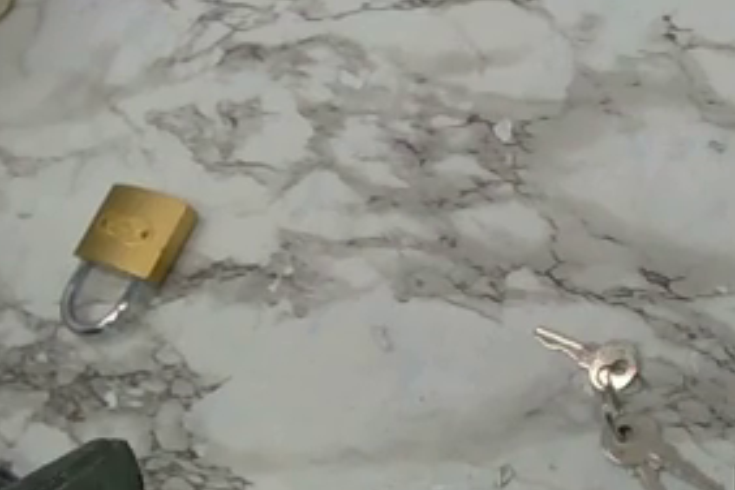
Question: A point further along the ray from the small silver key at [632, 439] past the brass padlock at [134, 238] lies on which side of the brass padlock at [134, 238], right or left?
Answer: Left.

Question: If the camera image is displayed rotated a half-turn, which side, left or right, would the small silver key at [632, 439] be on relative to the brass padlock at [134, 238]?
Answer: Left.

